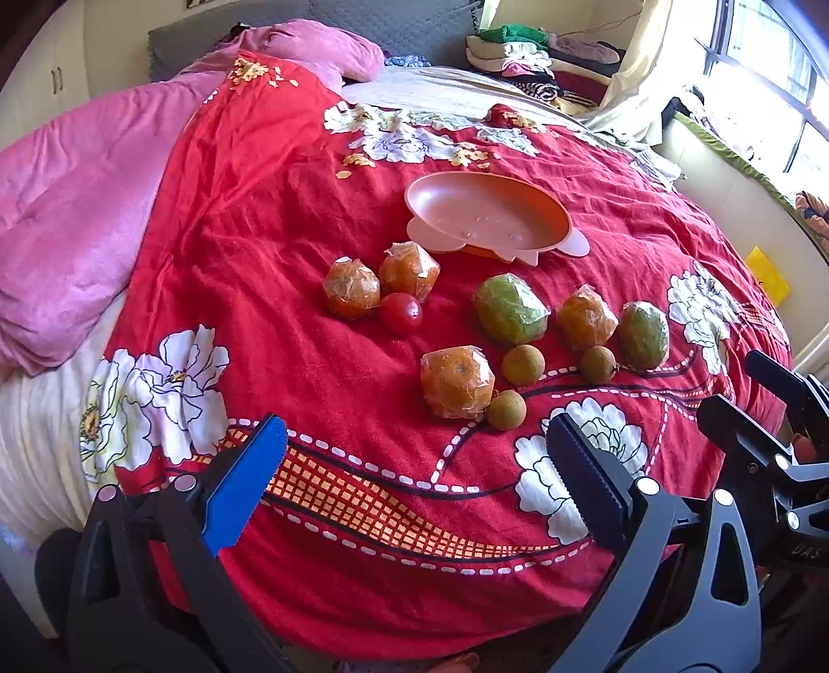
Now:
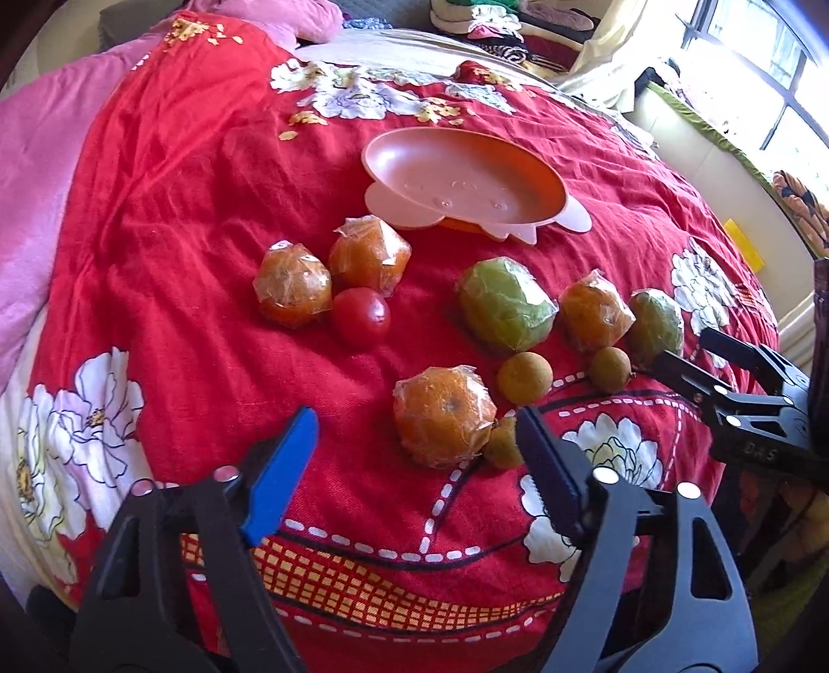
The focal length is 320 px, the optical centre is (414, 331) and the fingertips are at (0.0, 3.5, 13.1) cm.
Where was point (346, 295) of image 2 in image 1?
[391, 297]
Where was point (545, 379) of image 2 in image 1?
[537, 364]
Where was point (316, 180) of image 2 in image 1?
[368, 213]
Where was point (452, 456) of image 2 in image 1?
[460, 408]
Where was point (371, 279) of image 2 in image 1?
[410, 287]
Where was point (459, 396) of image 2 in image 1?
[466, 363]
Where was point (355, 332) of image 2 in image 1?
[396, 324]
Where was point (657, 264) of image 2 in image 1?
[653, 283]
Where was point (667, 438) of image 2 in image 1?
[652, 426]
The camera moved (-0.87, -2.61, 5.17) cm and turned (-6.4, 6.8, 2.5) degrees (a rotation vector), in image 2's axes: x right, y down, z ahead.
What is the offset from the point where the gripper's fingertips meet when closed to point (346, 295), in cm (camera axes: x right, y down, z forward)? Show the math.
In image 1: (391, 297)
Lens distortion: small
Corrected for the turn = (391, 297) rotated by (6.4, -6.8, -2.5) degrees = (349, 261)
Parallax in y = 261 - 295 = -34 px
Pixels from centre = 261 - 331 = -70 px
Depth = (focal length × move down - pixels from centre × move ahead) / parallax = (320 × (-2.61) - (-70) × 5.17) / (-34) = (-835.2 - (-361.9)) / (-34) = -473.3 / (-34) = 13.9 cm
Right of the camera = (x - centre x) × depth / focal length = (346 - 414) × 13.9 / 320 = -3.0 cm
Down from the camera = (y - centre y) × depth / focal length = (295 - 331) × 13.9 / 320 = -1.6 cm
From the fingertips = (right, down, depth) - fingertips = (-3.0, -1.6, 13.9) - (0.0, 3.5, 13.1) = (-3.0, -5.1, 0.8) cm
Between the fingers? no
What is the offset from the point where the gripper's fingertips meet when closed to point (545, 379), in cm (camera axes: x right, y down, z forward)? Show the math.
In image 1: (537, 364)
Lens distortion: small
Corrected for the turn = (537, 364) rotated by (6.4, -6.8, -2.5) degrees = (495, 323)
Parallax in y = 323 - 379 = -56 px
Pixels from centre = 323 - 331 = -8 px
Depth = (focal length × move down - pixels from centre × move ahead) / parallax = (320 × (-2.61) - (-8) × 5.17) / (-56) = (-835.2 - (-41.36)) / (-56) = -793.84 / (-56) = 14.2 cm
Right of the camera ≈ 6.3 cm
Down from the camera ≈ 2.3 cm
From the fingertips = (right, down, depth) - fingertips = (6.3, 2.3, 14.2) - (0.0, 3.5, 13.1) = (6.3, -1.2, 1.1) cm
Between the fingers? no
